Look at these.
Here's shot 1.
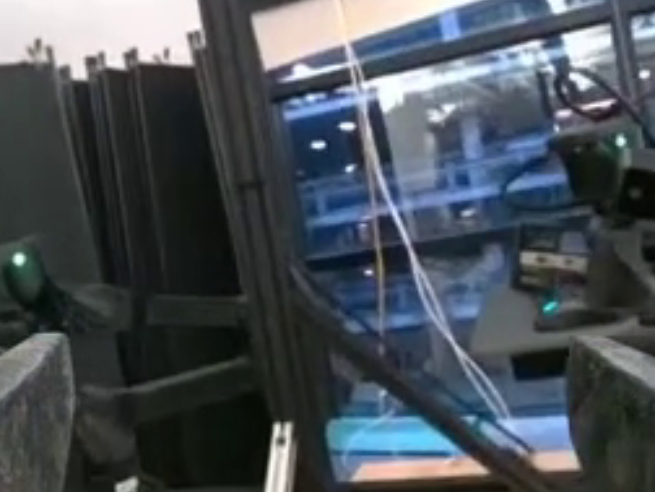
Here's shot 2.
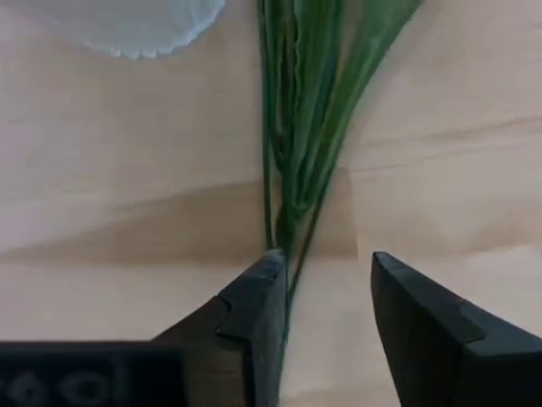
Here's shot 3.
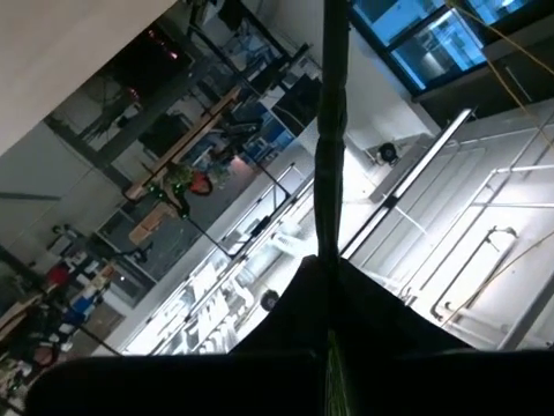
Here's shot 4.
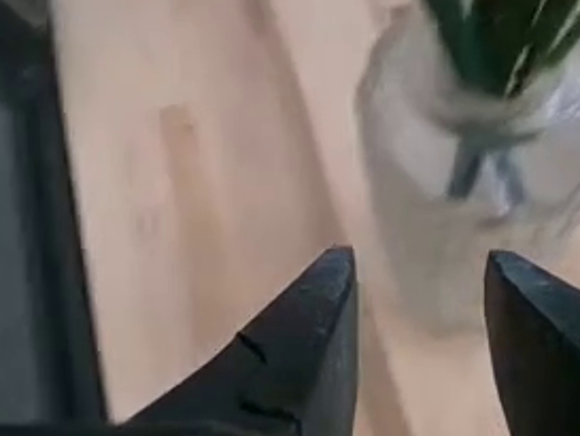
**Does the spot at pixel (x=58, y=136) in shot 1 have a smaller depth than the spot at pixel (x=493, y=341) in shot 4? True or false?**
False.

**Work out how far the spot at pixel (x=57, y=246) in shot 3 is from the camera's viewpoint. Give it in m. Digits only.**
3.70

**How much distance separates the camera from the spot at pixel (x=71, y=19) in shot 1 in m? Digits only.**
3.08

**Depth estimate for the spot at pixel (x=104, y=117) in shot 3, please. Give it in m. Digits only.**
2.90

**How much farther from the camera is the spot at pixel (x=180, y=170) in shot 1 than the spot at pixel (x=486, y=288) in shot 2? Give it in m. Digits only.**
2.87

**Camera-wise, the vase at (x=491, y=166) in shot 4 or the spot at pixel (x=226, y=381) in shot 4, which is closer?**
spot at pixel (x=226, y=381) in shot 4

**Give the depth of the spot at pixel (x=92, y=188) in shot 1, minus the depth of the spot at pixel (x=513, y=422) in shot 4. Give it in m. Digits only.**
2.69

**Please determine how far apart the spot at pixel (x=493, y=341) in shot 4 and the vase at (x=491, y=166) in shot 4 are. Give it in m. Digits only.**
0.04

